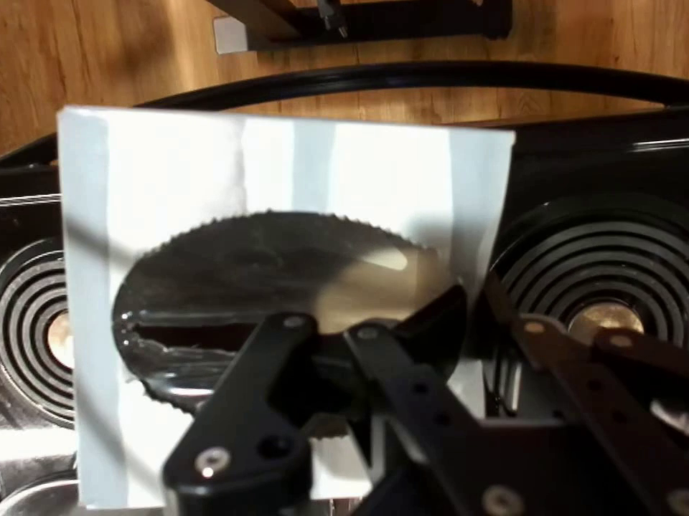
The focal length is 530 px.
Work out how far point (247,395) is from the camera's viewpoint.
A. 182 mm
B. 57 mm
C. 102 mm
C. 102 mm

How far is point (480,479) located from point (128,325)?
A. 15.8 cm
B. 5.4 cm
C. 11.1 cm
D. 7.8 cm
C. 11.1 cm

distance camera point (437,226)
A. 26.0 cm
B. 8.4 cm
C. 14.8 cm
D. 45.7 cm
C. 14.8 cm

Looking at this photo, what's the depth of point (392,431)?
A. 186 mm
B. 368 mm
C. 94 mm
C. 94 mm

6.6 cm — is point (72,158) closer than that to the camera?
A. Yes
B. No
B. No

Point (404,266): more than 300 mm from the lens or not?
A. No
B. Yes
A. No

